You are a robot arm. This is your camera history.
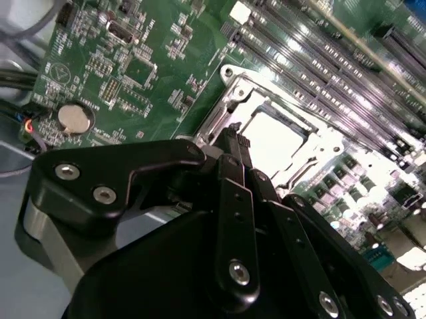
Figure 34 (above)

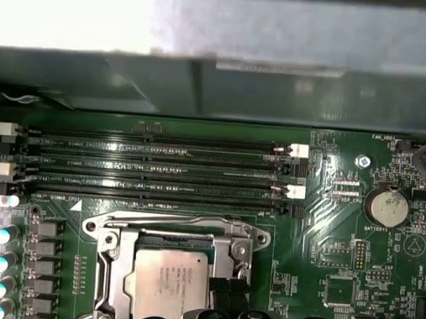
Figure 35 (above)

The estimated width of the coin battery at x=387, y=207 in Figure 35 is 2.3 cm.
